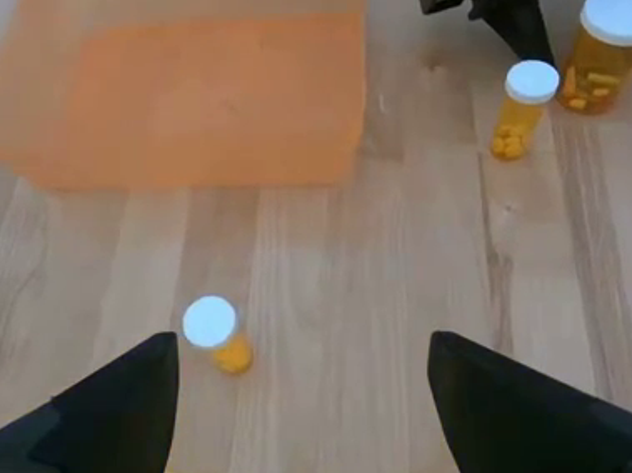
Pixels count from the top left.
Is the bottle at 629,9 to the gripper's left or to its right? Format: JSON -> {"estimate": "right"}
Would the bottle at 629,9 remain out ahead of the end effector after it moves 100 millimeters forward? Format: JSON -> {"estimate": true}
